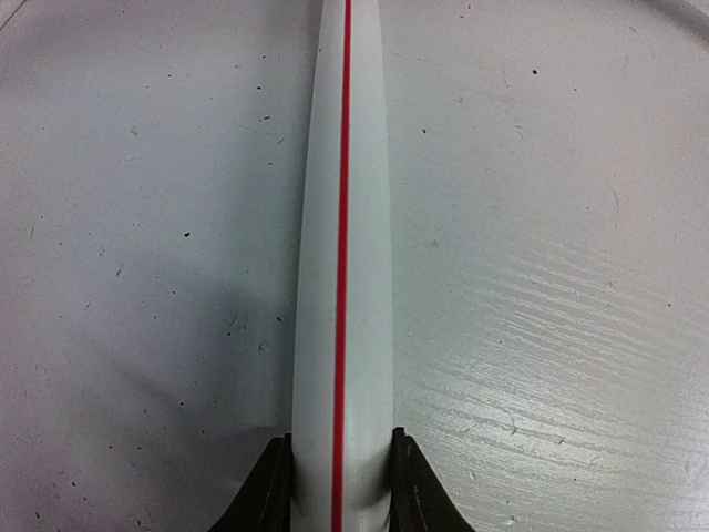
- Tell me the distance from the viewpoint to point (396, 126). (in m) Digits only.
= 0.133
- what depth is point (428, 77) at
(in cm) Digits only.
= 14.2
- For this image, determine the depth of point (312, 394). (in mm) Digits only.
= 89
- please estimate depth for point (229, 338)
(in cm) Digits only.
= 11.0
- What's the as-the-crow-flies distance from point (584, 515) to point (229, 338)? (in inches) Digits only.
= 5.0
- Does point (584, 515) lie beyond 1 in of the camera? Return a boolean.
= True
